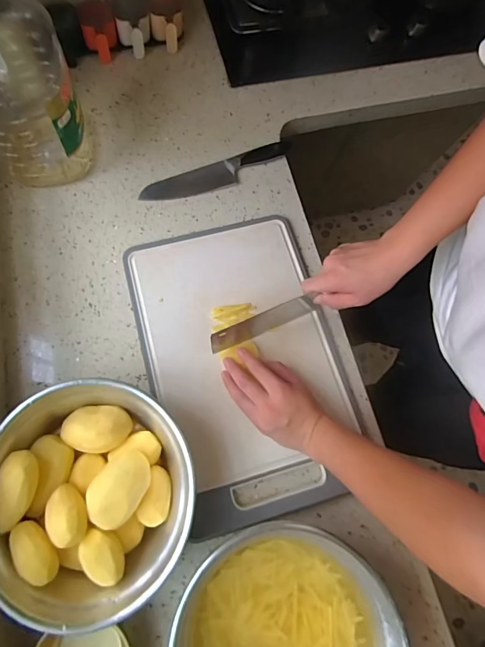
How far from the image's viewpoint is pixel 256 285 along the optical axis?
643mm

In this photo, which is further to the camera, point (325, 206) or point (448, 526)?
point (325, 206)

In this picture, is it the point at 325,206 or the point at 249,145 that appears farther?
the point at 325,206

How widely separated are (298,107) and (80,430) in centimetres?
68.6

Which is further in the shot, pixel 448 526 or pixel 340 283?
pixel 340 283

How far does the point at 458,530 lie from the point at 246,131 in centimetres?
64.7

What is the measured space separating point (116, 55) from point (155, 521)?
80.5 cm

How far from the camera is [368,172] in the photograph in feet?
4.650

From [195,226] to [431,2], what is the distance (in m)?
0.740

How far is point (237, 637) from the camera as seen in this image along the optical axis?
523 millimetres

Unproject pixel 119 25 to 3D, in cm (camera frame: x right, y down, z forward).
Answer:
(-23.3, -57.0, 64.9)

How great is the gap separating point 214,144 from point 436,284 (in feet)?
1.429

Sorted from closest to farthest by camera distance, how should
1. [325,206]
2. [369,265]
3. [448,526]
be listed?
1. [448,526]
2. [369,265]
3. [325,206]

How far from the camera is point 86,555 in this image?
1.593ft

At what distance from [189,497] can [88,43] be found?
799 mm

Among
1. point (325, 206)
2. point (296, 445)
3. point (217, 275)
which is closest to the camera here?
point (296, 445)

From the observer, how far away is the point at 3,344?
55.7 centimetres

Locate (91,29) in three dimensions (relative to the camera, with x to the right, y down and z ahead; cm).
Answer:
(-27.9, -54.6, 62.8)

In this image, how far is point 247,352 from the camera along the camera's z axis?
593mm

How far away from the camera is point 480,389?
40.6 centimetres

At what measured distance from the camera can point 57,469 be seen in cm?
50.7

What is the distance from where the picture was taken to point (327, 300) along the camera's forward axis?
558mm

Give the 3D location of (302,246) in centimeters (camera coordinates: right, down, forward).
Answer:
(10.0, -13.6, 67.1)
